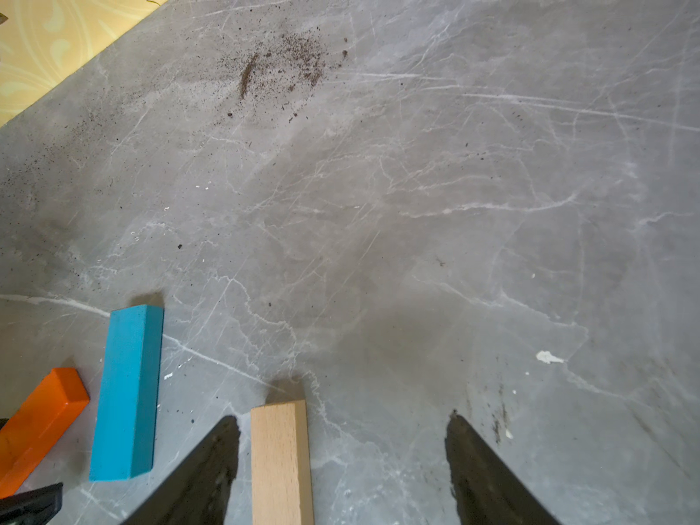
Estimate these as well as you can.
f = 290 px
How far in front of the tool tip does the tan block near column 279, row 464 sit along the approach axis, ignoring sideways offset? Answer in millimetres. A rough figure will do. 23 mm
What side-to-side motion aligns the claw with the tan block near column 279, row 464? Answer in millimetres. A rough figure will do. left 28 mm
State the up/down offset of the tan block near column 279, row 464 from the gripper's pointing line in the gripper's frame. Answer in millimetres. A rough figure will do. down 55 mm
